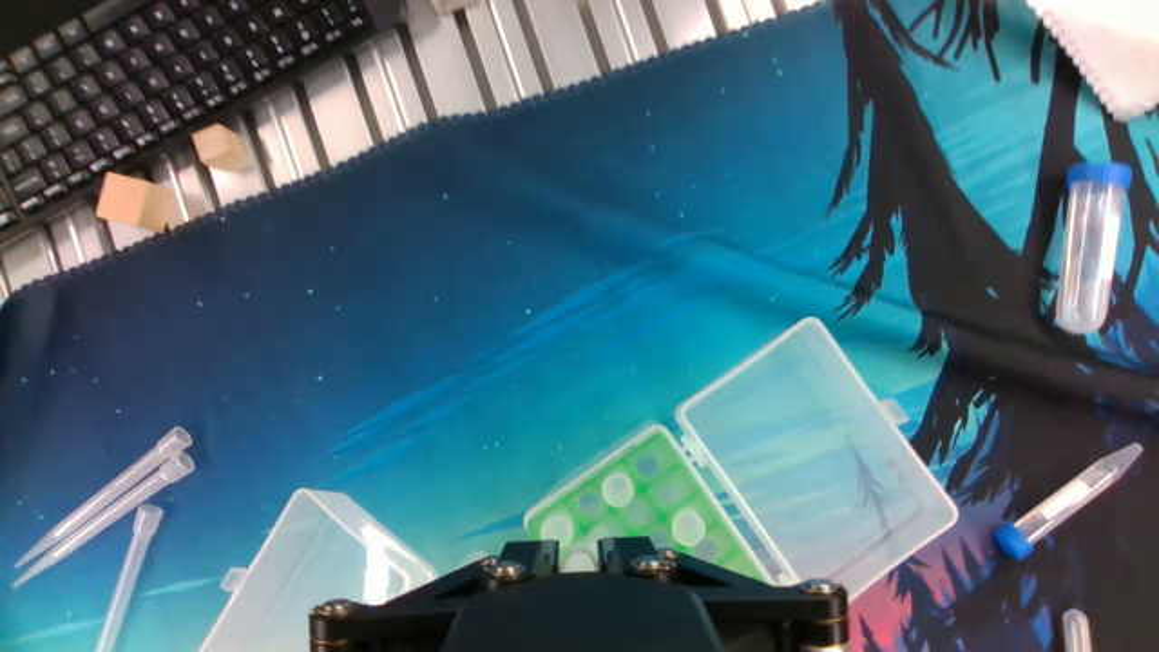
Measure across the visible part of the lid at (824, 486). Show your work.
Actual size ≈ 16.0 cm
Edges: (737, 366), (886, 571)
Size in the image = sqrt((886 - 737)^2 + (571 - 366)^2) = 253 px
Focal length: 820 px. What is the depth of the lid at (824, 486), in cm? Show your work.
Distance = focal length * actual size / size in the image = 820 * 16.0 / 253 = 51.9 cm
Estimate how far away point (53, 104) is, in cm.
54.6
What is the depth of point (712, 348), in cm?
53.7
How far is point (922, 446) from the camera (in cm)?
52.7
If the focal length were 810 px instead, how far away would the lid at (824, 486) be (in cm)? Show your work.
Distance = focal length * actual size / size in the image = 810 * 16.0 / 253 = 51.2 cm
